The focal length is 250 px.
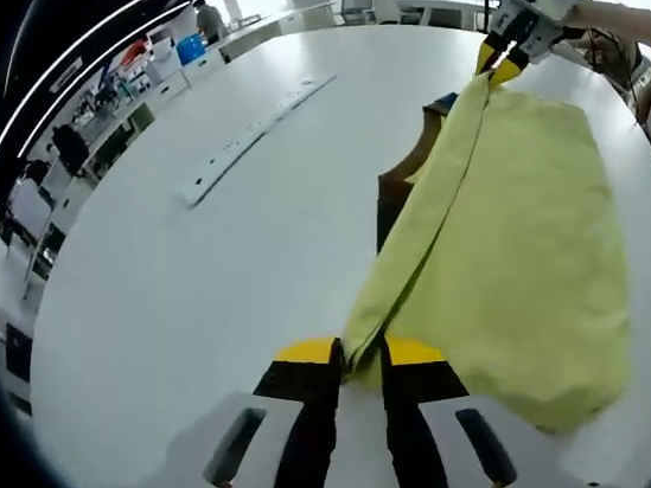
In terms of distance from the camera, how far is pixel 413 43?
14.98 inches

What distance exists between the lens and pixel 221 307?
17.7 cm

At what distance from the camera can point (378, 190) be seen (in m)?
0.187

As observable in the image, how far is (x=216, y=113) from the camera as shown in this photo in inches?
15.59

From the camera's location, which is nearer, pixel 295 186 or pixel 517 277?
pixel 517 277

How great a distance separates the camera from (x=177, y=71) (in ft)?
4.739

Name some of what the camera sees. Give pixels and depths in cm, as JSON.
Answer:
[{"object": "white worktop", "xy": [205, 257], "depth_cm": 20.7}]

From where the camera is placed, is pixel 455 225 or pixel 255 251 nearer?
pixel 455 225

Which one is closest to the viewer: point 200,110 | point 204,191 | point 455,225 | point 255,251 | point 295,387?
point 295,387

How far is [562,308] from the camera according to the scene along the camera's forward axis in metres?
0.101

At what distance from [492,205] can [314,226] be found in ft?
0.441

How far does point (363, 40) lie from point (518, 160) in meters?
0.505

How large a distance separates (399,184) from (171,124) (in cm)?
57.1

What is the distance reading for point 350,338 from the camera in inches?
4.90

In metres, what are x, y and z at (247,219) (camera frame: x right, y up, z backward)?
(-0.070, 0.021, -0.215)

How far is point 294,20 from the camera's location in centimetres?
201.4

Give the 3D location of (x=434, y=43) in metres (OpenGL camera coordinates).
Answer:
(0.215, 0.424, -0.365)

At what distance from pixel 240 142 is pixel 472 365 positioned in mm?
331
